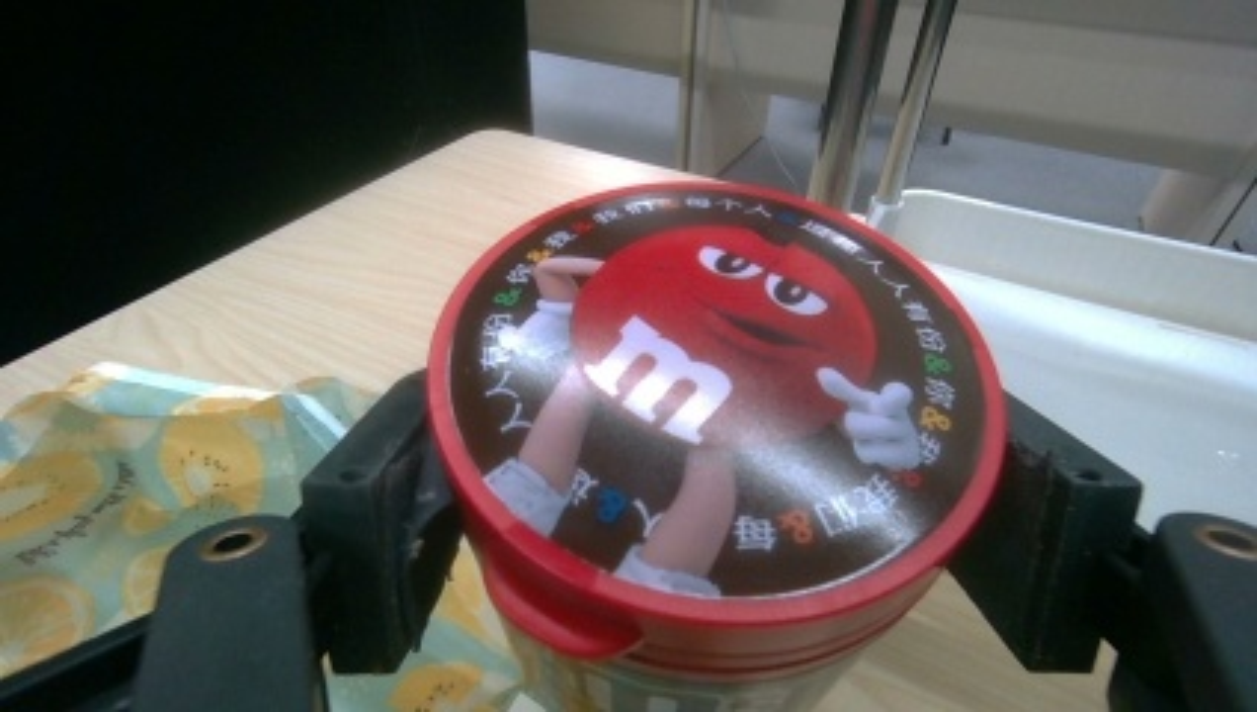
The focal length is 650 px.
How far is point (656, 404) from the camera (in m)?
0.073
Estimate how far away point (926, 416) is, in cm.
7.4
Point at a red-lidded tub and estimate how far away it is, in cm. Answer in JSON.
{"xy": [712, 384], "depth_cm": 7.5}
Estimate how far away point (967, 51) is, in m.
1.299
